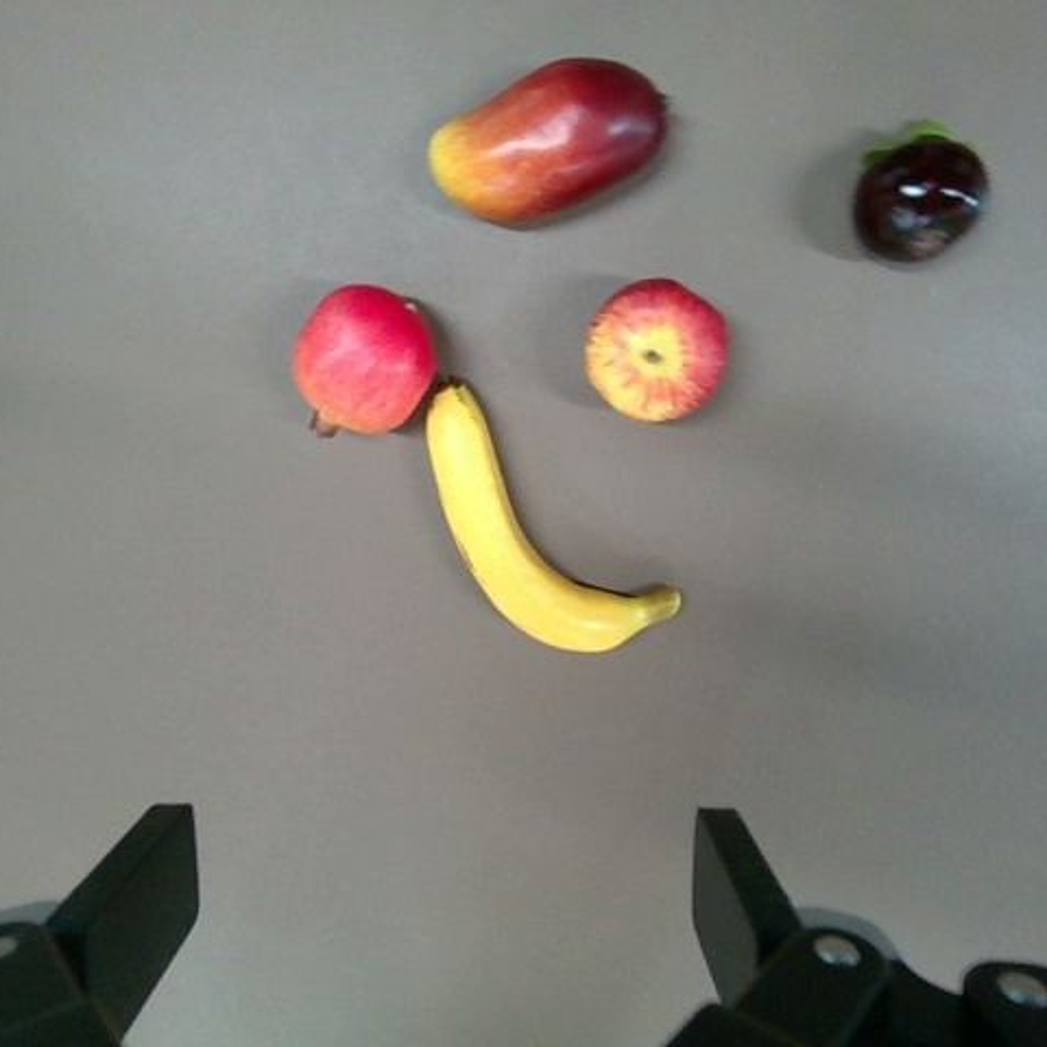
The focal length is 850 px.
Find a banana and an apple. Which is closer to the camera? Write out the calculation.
Banana: pixel (570, 616), depth ≈ 49.5 cm
Apple: pixel (657, 339), depth ≈ 42.2 cm
Compare the depths: 42.2 < 49.5
Answer: apple
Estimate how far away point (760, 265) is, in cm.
46.8
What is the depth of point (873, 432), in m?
0.482
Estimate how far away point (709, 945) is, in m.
0.136
